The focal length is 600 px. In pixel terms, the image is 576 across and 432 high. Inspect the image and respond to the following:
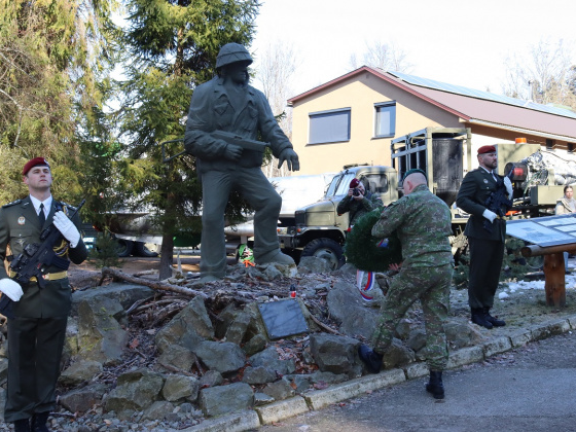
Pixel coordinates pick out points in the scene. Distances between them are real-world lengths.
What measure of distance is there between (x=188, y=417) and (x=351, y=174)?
8.58 m

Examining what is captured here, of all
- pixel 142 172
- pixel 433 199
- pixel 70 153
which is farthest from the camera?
pixel 70 153

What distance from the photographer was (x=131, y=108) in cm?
1125

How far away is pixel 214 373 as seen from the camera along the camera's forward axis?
4794mm

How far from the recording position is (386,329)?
16.1ft

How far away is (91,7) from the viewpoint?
54.5 feet

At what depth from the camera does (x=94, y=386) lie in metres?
4.72

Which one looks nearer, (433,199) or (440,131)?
(433,199)

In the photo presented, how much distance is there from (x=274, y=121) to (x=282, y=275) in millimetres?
1842

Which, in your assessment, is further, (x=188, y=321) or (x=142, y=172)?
(x=142, y=172)

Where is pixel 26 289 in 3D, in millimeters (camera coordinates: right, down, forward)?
(-1711, 481, 3925)

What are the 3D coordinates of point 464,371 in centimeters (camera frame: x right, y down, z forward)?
(164, 144, 553)

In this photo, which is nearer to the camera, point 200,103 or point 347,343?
point 347,343

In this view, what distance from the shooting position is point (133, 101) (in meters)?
11.3

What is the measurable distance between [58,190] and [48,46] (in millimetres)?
6198

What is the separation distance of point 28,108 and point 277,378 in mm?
11169

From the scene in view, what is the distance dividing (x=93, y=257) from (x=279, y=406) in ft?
25.7

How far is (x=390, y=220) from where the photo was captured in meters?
4.81

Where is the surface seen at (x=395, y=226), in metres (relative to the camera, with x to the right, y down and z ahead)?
(0.86, 0.09, 4.80)

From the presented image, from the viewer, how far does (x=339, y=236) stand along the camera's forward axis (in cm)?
1229

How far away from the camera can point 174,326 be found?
17.5 feet

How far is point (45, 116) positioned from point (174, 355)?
10793 mm

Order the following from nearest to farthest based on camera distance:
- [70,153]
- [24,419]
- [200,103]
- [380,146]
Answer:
[24,419] < [200,103] < [70,153] < [380,146]
